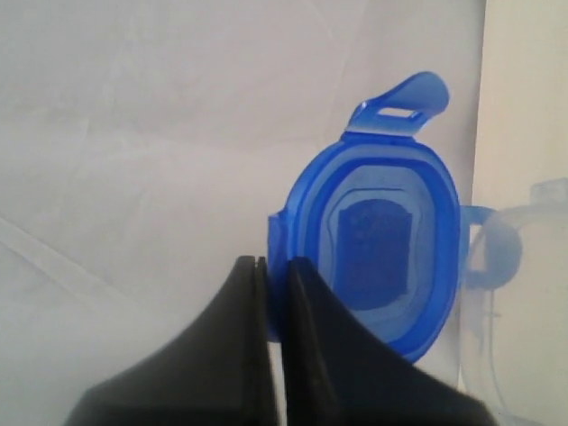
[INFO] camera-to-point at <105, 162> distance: 256 mm
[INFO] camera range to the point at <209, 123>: 268 mm
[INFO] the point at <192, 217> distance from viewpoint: 267 mm
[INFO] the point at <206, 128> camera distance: 268 mm
